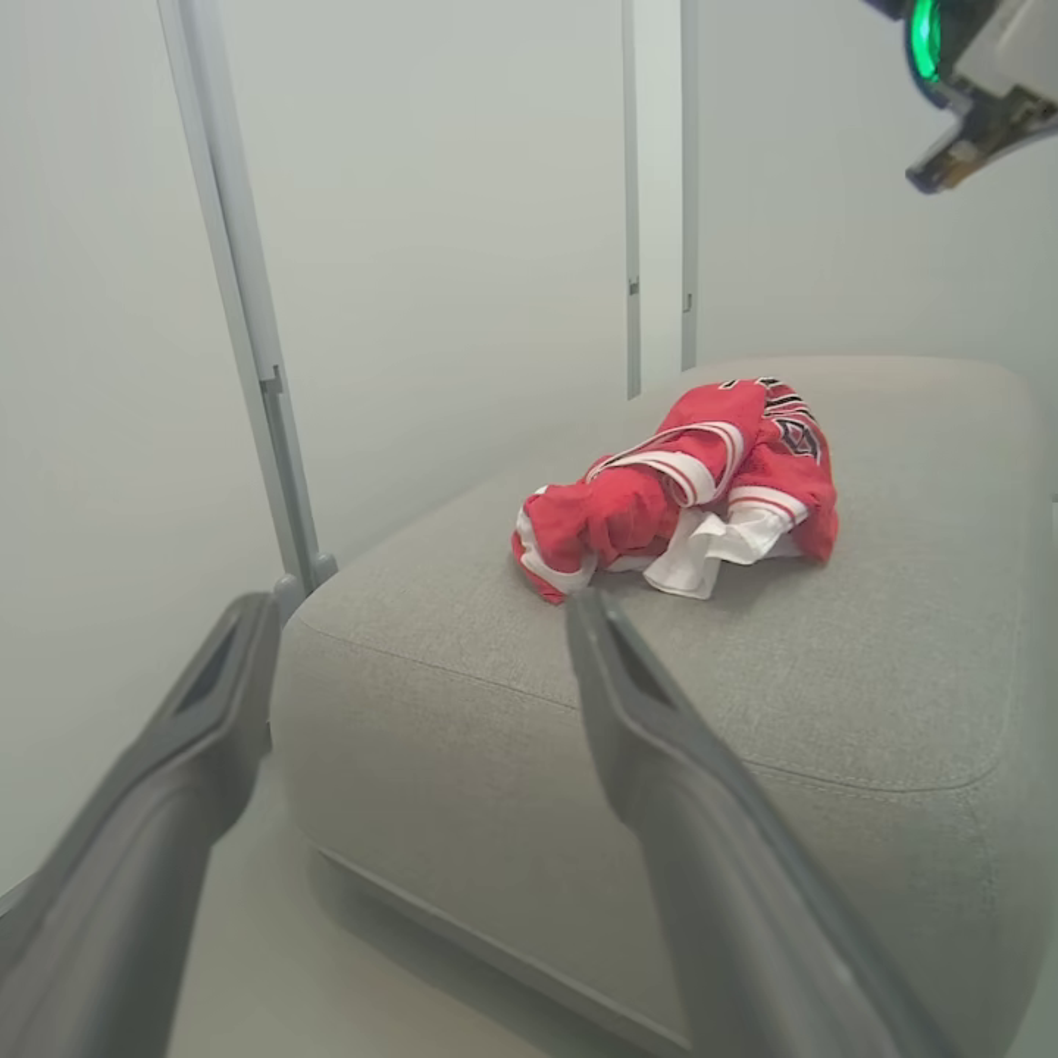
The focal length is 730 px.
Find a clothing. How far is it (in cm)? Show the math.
Location: (711, 497)
Edge pixels: (514, 549), (828, 454)
Apparent size = √((828 - 514)² + (549 - 454)²) = 328 px
True size ≈ 23.4 cm
Distance = focal length × true size / apparent size = 730 × 23.4 / 328 = 52.1 cm
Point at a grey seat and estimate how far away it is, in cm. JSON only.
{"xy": [855, 663], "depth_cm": 39.6}
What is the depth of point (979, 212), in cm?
104.7
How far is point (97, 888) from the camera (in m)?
0.06
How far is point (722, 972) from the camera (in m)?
0.06
